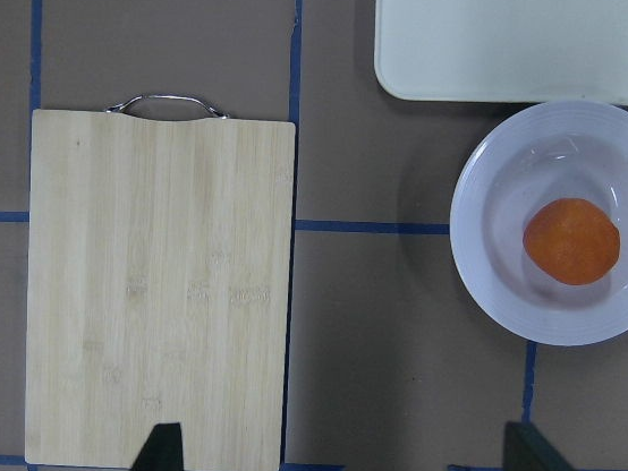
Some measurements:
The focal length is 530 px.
The depth of point 626,114 is 48.0 cm.
Looking through the camera, point 73,267 is about 47.7 cm away.
Point 158,135 and point 374,211 are 21.3 cm apart.
